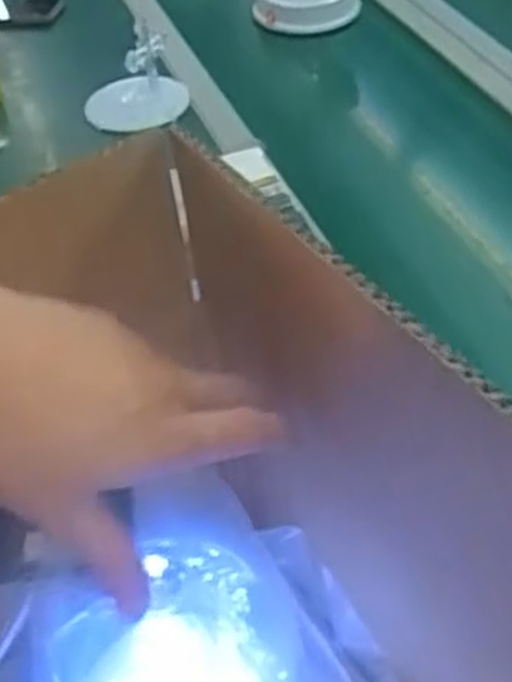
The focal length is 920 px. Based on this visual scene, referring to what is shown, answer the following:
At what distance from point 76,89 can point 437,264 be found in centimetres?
66.4

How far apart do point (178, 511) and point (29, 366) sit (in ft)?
0.595

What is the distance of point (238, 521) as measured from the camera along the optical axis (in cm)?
49.2

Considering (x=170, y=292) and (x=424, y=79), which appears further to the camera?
(x=424, y=79)

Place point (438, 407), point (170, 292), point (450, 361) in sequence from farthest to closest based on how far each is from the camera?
point (438, 407), point (170, 292), point (450, 361)

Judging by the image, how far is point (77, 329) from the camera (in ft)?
1.154

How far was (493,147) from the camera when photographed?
1.189 metres

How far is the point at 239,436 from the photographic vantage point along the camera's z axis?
1.254 ft

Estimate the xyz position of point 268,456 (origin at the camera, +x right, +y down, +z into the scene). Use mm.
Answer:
(7, 63, 515)

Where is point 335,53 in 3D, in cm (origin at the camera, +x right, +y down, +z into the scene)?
(11.9, -43.3, 134.7)

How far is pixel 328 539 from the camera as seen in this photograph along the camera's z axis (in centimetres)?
52.5

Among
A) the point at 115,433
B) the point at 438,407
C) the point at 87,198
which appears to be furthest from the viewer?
the point at 438,407

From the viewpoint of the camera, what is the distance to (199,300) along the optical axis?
0.464 metres

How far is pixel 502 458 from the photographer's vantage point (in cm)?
51.3

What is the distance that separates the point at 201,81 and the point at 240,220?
760 mm

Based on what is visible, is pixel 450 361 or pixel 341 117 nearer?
pixel 450 361

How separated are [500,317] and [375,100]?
2.257 ft

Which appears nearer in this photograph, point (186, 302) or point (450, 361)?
point (450, 361)

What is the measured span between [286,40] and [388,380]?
0.960 meters

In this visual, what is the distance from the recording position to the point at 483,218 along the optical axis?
49.73 inches

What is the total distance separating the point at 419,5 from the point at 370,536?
108.6 centimetres

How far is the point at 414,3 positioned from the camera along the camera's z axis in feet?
4.540

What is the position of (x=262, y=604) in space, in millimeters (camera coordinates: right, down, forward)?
(4, 136, 496)
